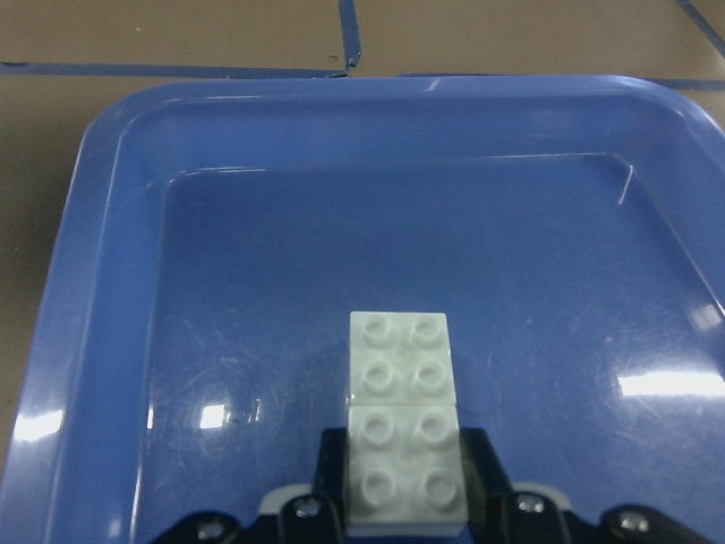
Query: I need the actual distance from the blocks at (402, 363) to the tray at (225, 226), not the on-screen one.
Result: About 9.8 centimetres apart.
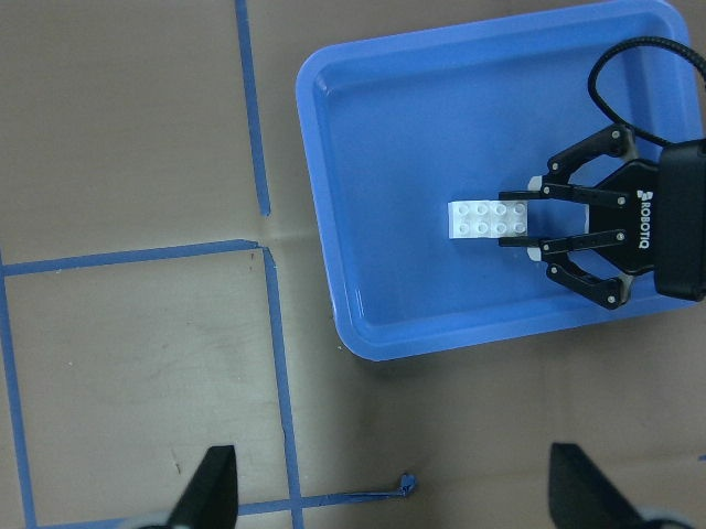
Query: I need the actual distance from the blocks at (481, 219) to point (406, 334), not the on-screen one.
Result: About 11.8 centimetres apart.
